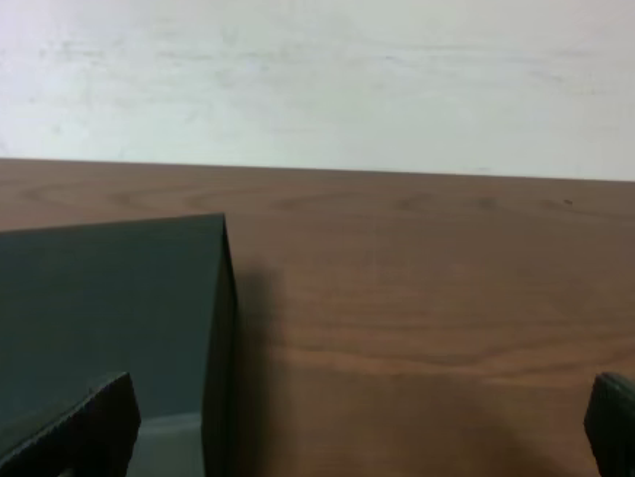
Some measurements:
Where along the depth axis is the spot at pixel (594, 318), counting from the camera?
~352 mm
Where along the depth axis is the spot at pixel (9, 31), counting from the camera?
~605 mm
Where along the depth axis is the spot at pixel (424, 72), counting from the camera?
~535 mm
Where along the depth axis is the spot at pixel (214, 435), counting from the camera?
~227 mm
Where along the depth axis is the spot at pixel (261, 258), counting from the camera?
~446 mm
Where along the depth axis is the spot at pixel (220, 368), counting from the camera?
~263 mm
